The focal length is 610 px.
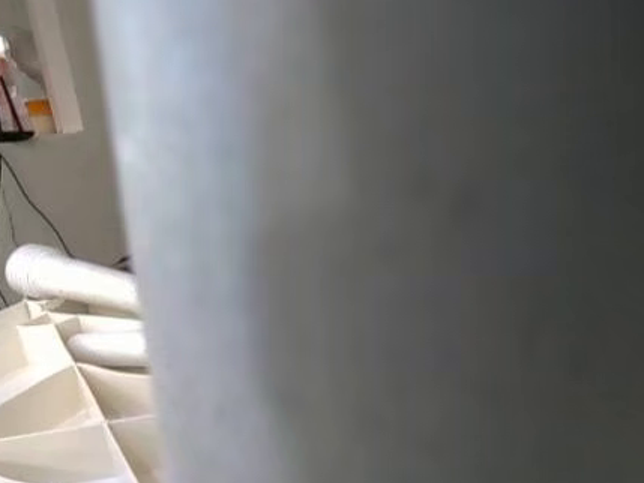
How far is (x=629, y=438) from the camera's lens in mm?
71

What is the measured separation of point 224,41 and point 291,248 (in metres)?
0.026

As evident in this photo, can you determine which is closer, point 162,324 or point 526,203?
point 526,203

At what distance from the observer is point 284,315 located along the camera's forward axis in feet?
0.252

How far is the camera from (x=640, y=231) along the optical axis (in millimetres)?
64

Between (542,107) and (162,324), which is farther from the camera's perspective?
(162,324)

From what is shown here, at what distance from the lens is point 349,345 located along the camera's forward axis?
73mm

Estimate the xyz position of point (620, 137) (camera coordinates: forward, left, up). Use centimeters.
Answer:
(6.3, -3.2, 1.1)

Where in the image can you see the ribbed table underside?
(5, 479)

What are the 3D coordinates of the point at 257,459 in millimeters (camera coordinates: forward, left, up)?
(90, 9, -32)

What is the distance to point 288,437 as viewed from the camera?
84mm

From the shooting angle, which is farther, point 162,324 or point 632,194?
point 162,324

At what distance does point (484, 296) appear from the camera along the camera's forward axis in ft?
0.222

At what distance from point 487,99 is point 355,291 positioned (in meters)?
0.026

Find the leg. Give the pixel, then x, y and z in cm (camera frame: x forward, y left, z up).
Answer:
[484,252], at (6.7, -1.8, -0.1)

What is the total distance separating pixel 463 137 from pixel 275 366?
0.126ft

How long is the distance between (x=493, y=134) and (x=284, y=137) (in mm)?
23

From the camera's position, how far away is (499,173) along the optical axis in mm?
65

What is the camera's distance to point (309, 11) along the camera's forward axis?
0.169 ft
